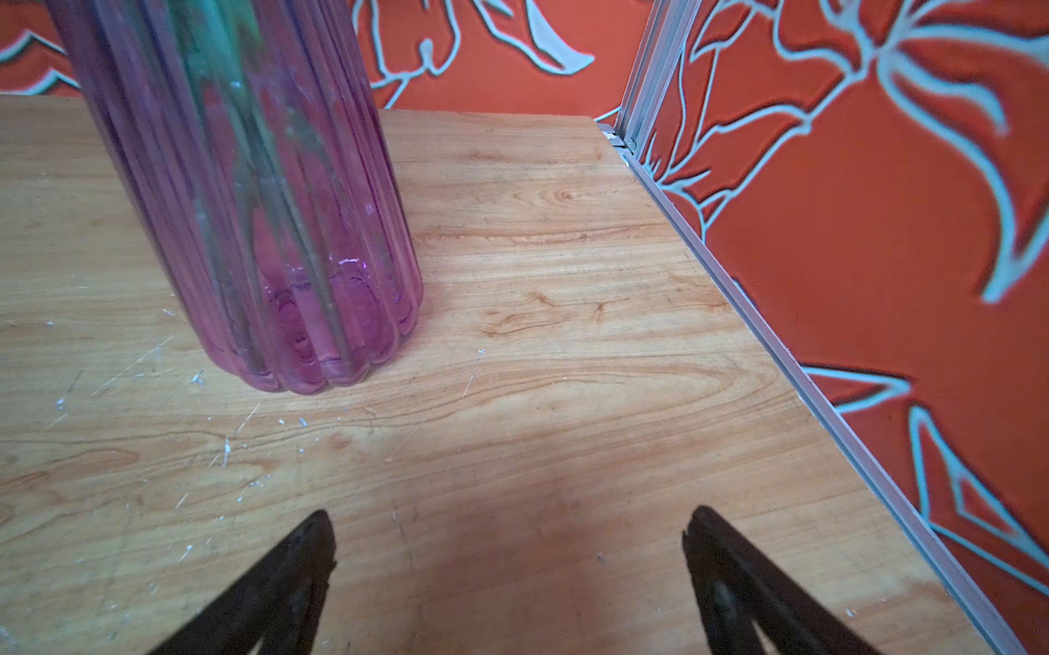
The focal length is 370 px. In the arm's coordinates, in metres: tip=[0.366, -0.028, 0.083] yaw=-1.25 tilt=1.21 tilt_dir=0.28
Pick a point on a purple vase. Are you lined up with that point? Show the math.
Purple vase: pixel (227, 91)
Where the gripper would land, going straight down: (490, 578)
Gap right in the image ≈ -0.083 m
Gap up in the image ≈ 0.086 m
Image right, in the arm's axes = (cos(yaw), sin(yaw)) = (cos(-1.25), sin(-1.25)) = (0.315, -0.949)
Image up, in the arm's axes = (-sin(yaw), cos(yaw)) = (0.949, 0.315)
Move = gap right × image right + gap up × image up = -0.083 × (0.315, -0.949) + 0.086 × (0.949, 0.315) = (0.055, 0.106) m
New position = tip + move = (0.366, -0.028) + (0.055, 0.106) = (0.421, 0.078) m
Distance to move = √(0.055² + 0.106²) = 0.119 m
Lined up (within 0.02 m)? 0.119 ≥ 0.02, so no
